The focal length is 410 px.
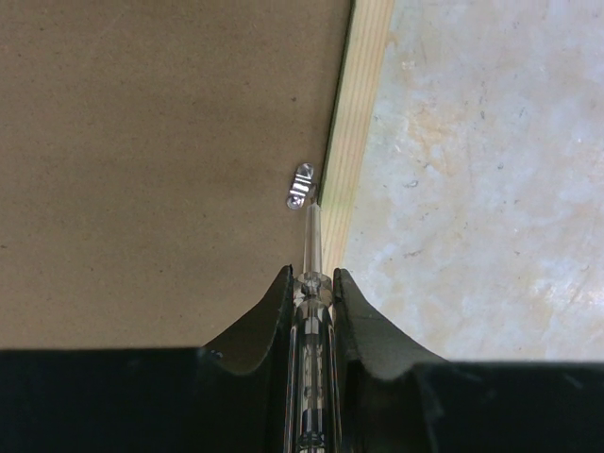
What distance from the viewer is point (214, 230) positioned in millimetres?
199

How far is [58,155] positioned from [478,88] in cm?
19.6

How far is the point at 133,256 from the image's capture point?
0.201 meters

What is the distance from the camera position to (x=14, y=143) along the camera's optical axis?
0.180 metres

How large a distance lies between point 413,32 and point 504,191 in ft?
0.306

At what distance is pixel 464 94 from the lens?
192 millimetres

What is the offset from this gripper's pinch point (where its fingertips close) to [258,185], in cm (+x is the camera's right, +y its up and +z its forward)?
(-2.6, 3.9, 4.3)

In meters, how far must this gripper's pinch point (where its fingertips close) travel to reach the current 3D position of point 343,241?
0.062

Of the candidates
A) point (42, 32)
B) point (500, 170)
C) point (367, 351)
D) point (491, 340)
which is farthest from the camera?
point (491, 340)

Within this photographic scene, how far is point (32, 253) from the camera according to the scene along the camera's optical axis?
0.651 ft

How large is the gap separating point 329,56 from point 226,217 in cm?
8.7

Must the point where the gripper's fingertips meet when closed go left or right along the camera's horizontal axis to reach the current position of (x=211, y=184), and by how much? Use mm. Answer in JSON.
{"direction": "left", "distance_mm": 47}

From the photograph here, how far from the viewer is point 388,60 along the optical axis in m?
0.185

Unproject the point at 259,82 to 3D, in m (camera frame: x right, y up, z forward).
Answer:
(-0.018, 0.062, 0.176)

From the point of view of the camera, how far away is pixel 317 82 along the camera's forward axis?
177mm

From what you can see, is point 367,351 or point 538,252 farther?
point 538,252

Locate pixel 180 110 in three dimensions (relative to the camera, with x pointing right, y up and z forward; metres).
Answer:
(-0.053, 0.050, 0.179)

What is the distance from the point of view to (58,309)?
210mm

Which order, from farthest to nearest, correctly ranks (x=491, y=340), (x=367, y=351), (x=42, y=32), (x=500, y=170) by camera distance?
(x=491, y=340) > (x=500, y=170) > (x=42, y=32) > (x=367, y=351)

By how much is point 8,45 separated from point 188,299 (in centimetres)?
13.3

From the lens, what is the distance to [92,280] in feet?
0.673

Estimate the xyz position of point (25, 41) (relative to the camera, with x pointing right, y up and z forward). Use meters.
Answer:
(-0.112, 0.074, 0.167)

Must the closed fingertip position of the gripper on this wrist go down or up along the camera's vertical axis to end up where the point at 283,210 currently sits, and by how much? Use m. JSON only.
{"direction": "up", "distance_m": 0.027}

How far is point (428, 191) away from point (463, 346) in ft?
0.342

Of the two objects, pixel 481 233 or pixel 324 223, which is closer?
pixel 324 223

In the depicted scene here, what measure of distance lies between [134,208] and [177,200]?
0.021 meters

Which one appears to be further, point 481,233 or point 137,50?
point 481,233
